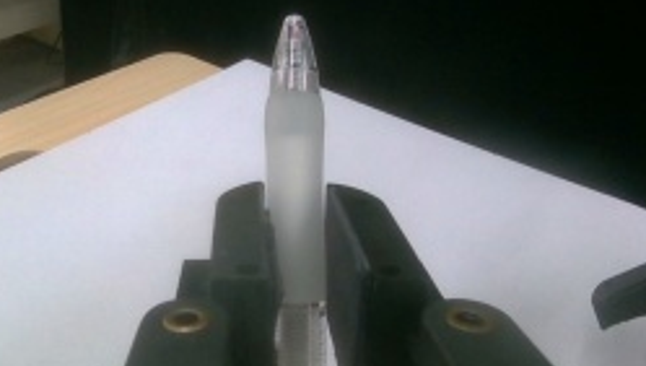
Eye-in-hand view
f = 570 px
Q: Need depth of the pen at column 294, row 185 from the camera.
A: Looks like 9.1 cm.
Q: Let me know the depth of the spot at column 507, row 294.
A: 34.0 cm from the camera.
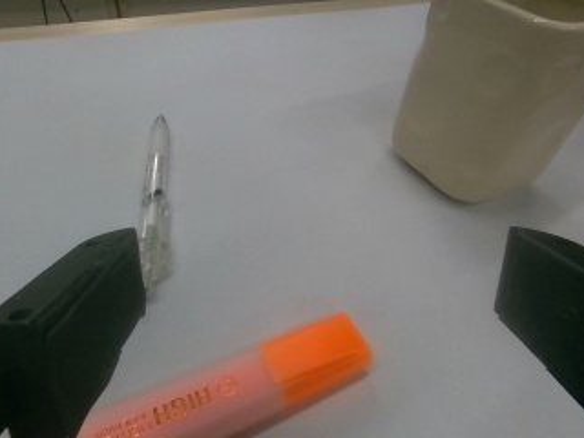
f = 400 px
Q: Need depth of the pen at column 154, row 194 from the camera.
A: Looks like 21.0 cm.
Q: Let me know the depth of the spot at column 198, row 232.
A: 20.7 cm from the camera.
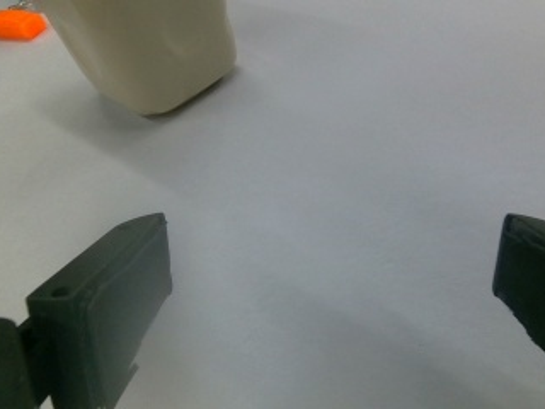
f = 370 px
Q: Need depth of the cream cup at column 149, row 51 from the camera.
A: Looks like 19.4 cm.
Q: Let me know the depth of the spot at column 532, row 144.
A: 17.2 cm from the camera.
